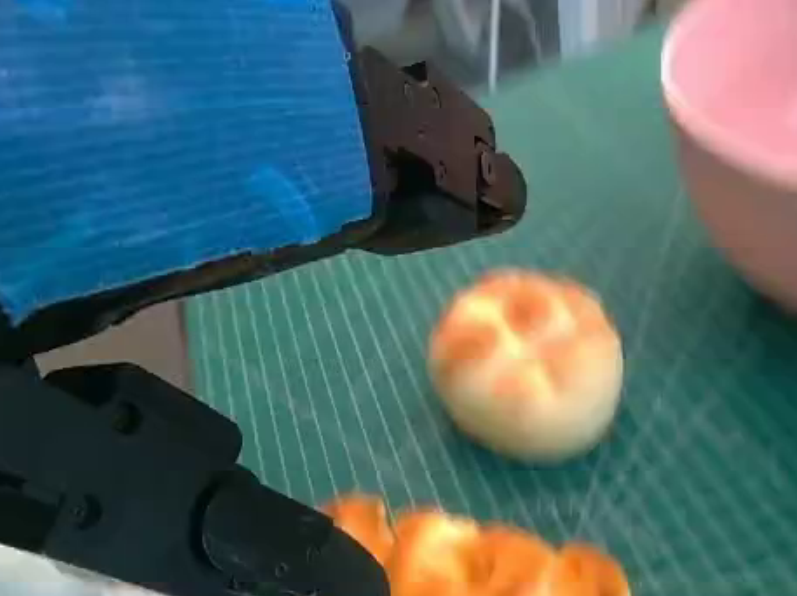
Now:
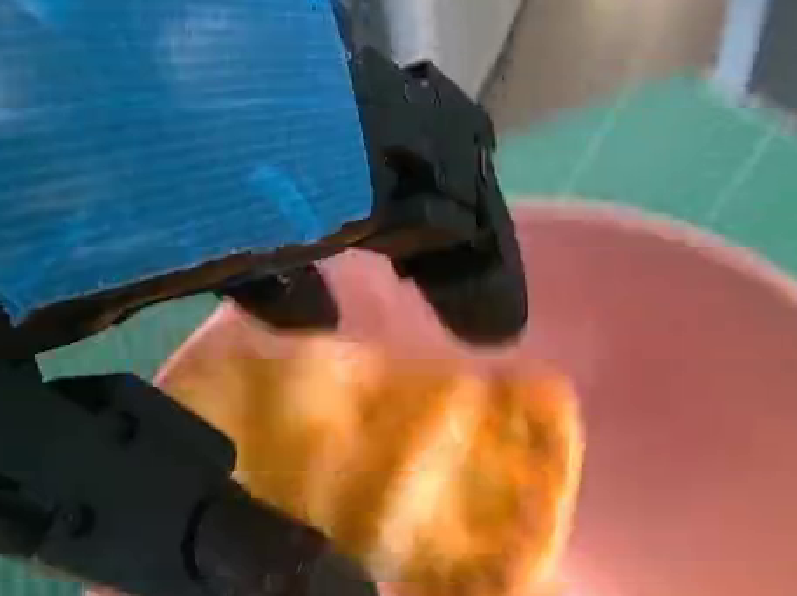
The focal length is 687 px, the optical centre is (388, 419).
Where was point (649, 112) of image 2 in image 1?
out of view
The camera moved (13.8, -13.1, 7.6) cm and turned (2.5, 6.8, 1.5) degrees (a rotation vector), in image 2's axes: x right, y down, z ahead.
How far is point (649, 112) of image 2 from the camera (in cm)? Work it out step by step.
Match in image 1: out of view, so can't triangulate
Depth ≈ 41.5 cm
